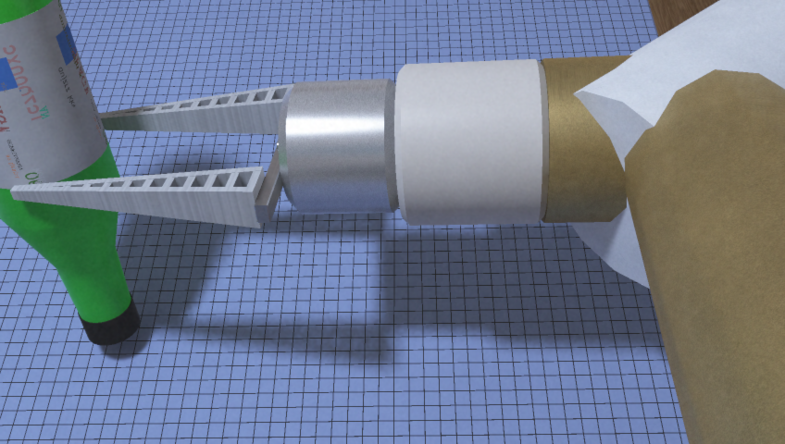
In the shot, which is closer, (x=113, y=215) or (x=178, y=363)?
(x=113, y=215)

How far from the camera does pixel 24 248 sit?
0.495 m

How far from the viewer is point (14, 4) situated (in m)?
0.311

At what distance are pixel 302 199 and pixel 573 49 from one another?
32.1cm

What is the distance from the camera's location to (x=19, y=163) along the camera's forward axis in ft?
1.125

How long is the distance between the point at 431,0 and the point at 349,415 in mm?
353

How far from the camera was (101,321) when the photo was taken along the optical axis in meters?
0.422

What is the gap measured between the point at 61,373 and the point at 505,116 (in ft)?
0.981

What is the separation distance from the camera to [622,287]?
1.512 ft

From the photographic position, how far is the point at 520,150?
12.38 inches

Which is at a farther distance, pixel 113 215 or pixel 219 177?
pixel 113 215

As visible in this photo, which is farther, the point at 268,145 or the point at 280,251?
the point at 268,145

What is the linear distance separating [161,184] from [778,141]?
0.244 meters

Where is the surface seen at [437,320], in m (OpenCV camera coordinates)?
(0.026, 0.058, 0.453)

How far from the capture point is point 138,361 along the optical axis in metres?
0.445

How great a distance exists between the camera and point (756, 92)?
267mm

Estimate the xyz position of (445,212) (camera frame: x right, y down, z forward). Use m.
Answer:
(0.023, -0.004, 0.334)

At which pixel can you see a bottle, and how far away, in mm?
(59, 151), 348 mm
